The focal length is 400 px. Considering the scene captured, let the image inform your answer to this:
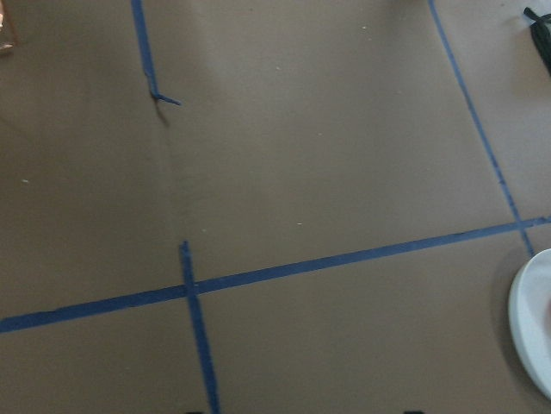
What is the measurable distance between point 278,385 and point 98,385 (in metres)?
0.14

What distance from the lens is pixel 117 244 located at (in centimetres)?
31.4

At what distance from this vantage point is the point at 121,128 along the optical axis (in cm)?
34.3

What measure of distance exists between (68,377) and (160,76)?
26.1 cm

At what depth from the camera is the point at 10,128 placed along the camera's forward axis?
12.27 inches

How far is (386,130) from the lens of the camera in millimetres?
458

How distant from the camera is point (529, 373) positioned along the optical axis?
417mm

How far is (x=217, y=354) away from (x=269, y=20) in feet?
1.15

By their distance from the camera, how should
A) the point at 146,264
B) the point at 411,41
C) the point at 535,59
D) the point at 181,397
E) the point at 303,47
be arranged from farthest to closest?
the point at 535,59 → the point at 411,41 → the point at 303,47 → the point at 146,264 → the point at 181,397

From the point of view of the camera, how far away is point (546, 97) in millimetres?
591

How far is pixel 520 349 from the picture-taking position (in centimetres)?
41.8

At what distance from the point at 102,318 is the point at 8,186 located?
0.12 metres

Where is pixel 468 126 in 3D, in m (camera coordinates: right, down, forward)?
(0.247, -0.105, 0.510)

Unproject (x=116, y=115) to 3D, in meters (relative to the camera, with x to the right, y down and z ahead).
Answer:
(-0.137, -0.081, 0.345)

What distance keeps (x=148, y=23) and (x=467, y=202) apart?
0.40 metres

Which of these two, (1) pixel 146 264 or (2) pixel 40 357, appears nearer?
(2) pixel 40 357

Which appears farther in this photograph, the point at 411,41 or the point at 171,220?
the point at 411,41

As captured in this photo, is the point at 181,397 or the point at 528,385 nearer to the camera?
the point at 181,397

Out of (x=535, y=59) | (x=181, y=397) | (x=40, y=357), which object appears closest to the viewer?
(x=40, y=357)

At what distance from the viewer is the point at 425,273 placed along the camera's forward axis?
16.39 inches

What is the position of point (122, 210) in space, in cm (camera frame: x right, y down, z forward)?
(-12.3, 0.1, 32.3)

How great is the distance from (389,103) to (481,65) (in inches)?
7.53

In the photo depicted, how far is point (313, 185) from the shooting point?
40.0 centimetres
